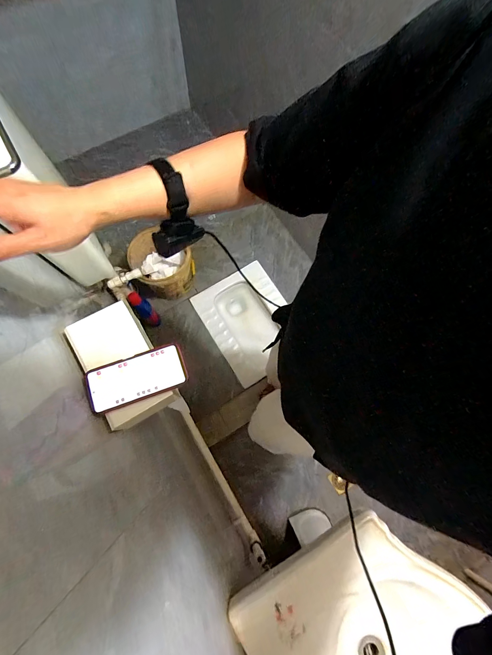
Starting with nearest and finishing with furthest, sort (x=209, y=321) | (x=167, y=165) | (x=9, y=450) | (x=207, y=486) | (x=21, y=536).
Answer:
(x=21, y=536) < (x=9, y=450) < (x=167, y=165) < (x=207, y=486) < (x=209, y=321)

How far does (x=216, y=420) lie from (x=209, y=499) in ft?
1.208

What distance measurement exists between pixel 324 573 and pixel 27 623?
1.720ft

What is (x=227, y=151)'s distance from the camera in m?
0.356

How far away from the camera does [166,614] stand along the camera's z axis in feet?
1.238

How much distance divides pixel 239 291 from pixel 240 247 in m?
0.223

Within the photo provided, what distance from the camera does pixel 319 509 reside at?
1.246 m

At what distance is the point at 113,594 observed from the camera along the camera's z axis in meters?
0.313

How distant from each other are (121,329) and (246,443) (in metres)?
0.931

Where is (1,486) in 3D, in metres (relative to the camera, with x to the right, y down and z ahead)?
(-0.220, 0.143, 0.260)

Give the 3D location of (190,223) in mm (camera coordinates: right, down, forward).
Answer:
(-73, -138, 382)

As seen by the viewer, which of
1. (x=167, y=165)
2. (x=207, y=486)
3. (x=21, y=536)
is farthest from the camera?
(x=207, y=486)

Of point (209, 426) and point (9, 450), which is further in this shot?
point (209, 426)

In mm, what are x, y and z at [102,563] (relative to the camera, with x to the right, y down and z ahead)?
(-159, 262, 320)

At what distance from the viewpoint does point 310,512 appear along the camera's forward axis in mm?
1240

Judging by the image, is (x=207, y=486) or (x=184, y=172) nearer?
(x=184, y=172)

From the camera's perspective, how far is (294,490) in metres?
1.284

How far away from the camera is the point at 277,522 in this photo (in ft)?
3.955

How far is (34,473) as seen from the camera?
30.2 cm

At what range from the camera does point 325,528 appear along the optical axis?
119.3 cm

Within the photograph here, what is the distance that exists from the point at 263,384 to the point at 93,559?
1.066 meters

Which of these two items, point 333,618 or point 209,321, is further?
point 209,321

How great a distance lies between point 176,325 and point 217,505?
76.8cm
